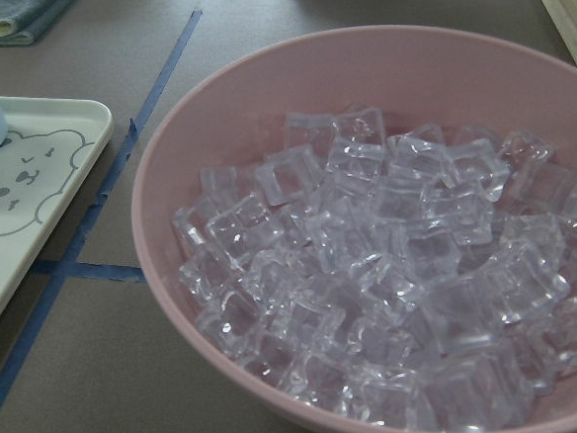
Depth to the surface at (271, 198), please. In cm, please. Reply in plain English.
I'd say 22.0 cm.
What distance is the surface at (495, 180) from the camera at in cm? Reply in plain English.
It's about 21.6 cm away.
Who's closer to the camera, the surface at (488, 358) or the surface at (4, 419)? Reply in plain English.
That's the surface at (488, 358).
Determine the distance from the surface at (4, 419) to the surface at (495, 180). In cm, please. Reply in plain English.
25.4 cm or so.
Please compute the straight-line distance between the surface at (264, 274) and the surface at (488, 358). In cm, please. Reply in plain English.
Close to 8.4 cm.
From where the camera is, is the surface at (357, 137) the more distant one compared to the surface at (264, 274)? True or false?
true
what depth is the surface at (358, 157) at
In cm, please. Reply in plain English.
The surface at (358, 157) sits about 22.6 cm away.
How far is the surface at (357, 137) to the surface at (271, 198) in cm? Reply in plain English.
The distance is about 5.8 cm.
